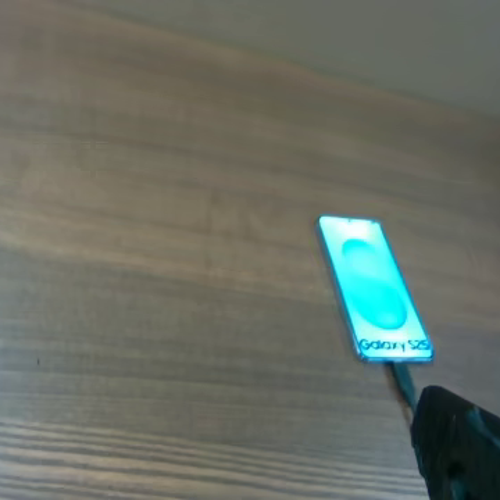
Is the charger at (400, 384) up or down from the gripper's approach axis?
Go down.
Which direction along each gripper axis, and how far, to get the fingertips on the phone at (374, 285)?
Shift 15.2 cm right, 12.5 cm down and 26.6 cm forward.
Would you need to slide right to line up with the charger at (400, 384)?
yep
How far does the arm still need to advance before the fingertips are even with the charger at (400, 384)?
Around 19.2 cm forward.
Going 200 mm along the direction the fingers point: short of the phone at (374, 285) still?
yep
